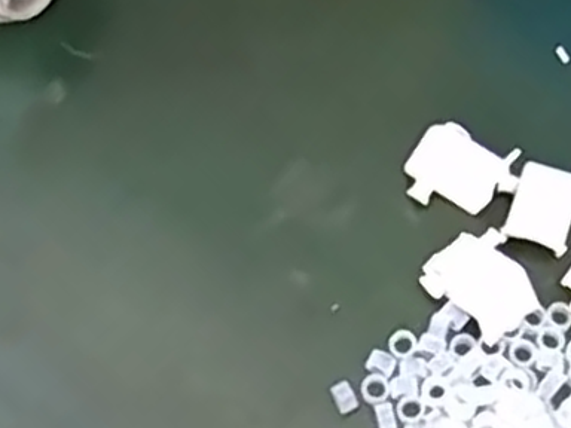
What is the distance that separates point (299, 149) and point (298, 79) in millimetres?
29

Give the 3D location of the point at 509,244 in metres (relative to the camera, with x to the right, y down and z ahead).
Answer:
(0.073, 0.010, 0.320)

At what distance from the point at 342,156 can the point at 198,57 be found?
0.07 metres

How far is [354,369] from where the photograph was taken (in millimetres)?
310

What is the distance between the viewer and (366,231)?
331mm

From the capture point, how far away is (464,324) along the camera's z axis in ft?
1.02

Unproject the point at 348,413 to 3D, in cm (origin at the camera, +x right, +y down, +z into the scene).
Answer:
(2.0, 6.0, 30.7)

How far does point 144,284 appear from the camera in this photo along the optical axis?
1.095ft

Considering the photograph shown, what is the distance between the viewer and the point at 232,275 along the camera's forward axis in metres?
0.33

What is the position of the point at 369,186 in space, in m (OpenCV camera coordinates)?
(0.029, -0.009, 0.337)

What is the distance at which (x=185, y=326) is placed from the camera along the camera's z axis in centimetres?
32.4

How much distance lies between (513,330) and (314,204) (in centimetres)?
7.9

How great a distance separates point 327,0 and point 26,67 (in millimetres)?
114

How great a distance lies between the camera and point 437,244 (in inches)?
12.71

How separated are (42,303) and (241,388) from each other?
0.07m

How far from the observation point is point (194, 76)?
36.5 cm

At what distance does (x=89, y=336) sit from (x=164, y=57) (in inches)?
4.19

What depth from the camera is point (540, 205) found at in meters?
0.32
